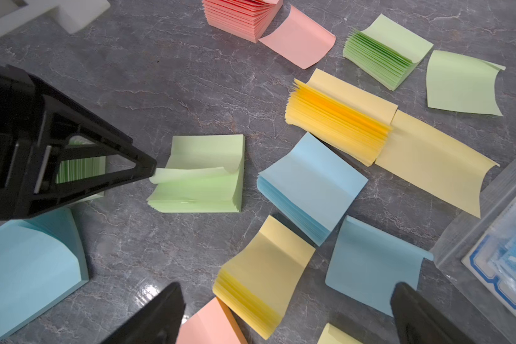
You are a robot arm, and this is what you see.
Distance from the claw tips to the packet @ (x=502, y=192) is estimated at 24.7 centimeters.
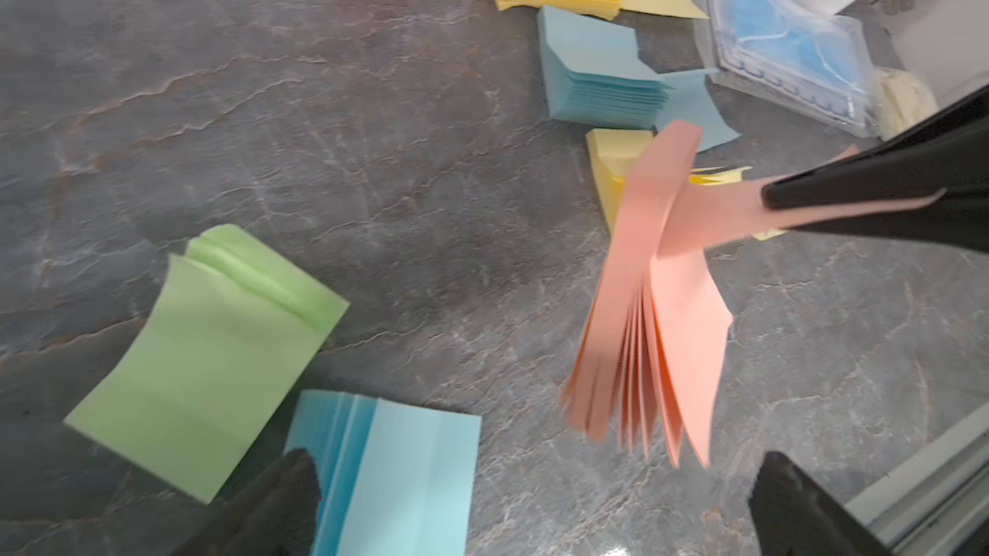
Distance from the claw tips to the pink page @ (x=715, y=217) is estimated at 7.7 centimeters.
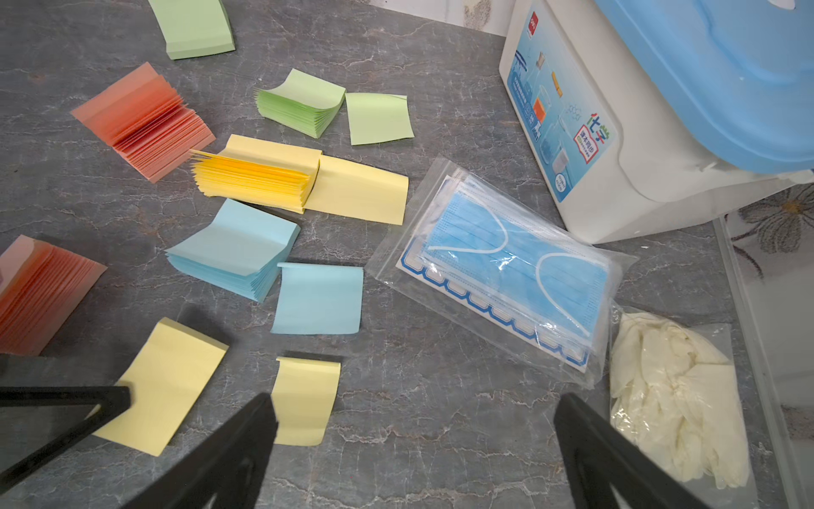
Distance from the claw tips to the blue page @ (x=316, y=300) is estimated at 20.3 centimeters.
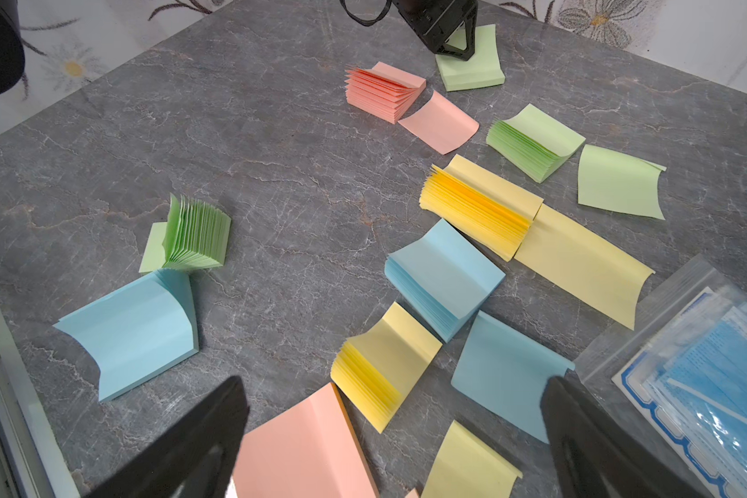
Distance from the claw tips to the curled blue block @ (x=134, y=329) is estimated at 28.1 centimeters.
